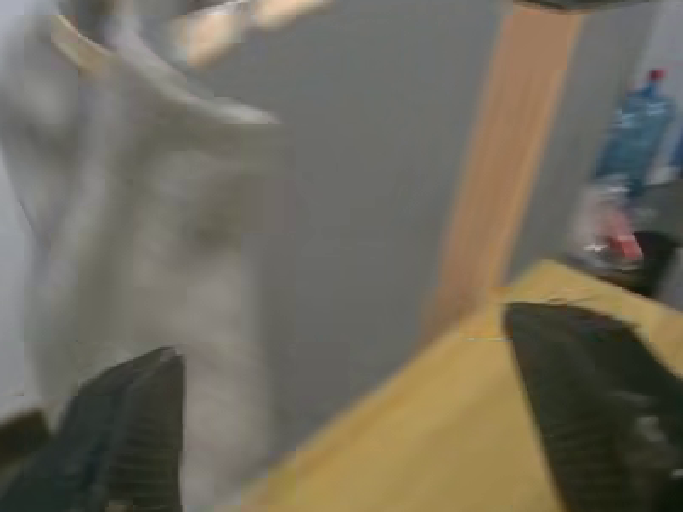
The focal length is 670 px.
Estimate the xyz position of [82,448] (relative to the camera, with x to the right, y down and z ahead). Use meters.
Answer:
(-0.029, 0.021, 0.071)

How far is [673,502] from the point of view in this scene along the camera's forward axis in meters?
0.067

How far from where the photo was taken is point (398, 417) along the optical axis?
390mm

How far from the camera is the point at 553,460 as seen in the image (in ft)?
0.303

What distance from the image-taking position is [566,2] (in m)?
0.159

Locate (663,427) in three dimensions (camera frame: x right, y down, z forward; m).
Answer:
(0.034, 0.018, 0.071)

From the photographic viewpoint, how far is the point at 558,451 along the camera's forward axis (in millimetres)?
89

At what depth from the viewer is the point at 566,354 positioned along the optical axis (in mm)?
85

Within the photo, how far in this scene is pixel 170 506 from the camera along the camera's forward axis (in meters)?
0.084

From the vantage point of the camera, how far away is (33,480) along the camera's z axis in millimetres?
67

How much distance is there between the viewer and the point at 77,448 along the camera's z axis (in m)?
0.071
